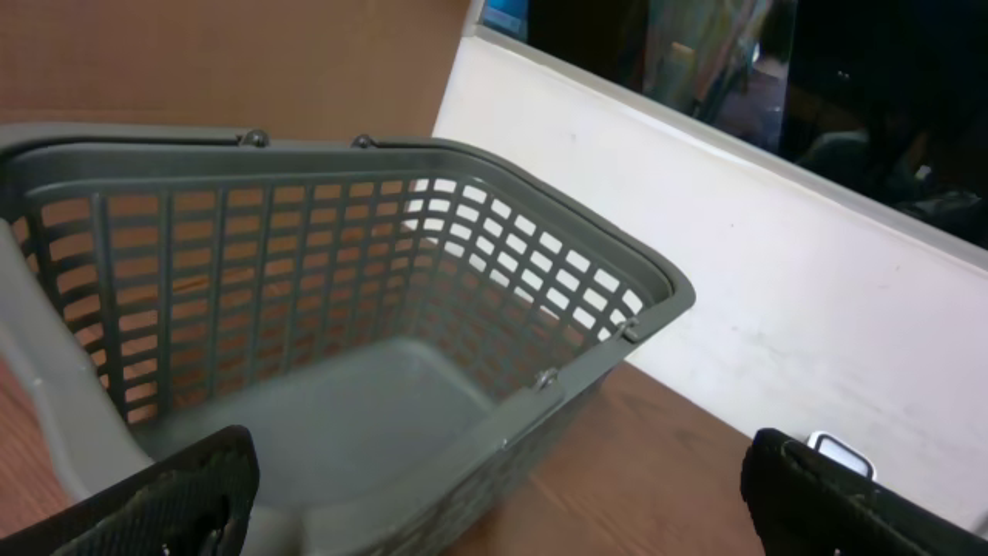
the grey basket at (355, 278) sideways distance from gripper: left by 13.8 centimeters
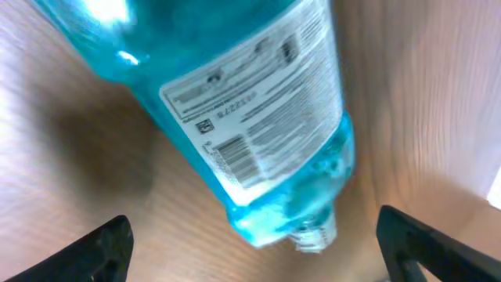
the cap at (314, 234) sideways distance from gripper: right by 3.5 centimeters
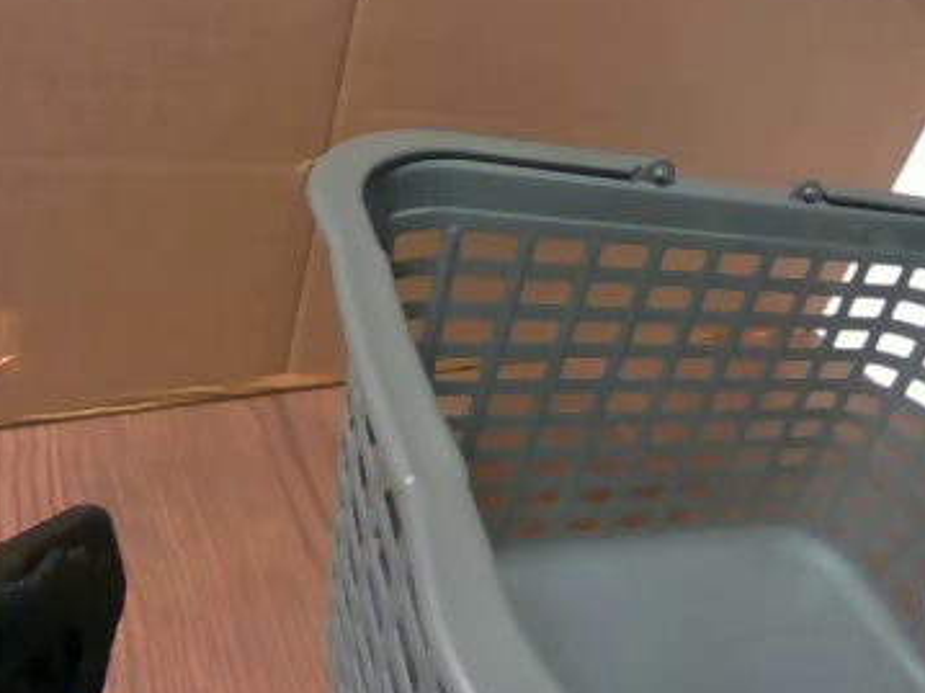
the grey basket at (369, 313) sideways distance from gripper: left by 4.2 centimeters
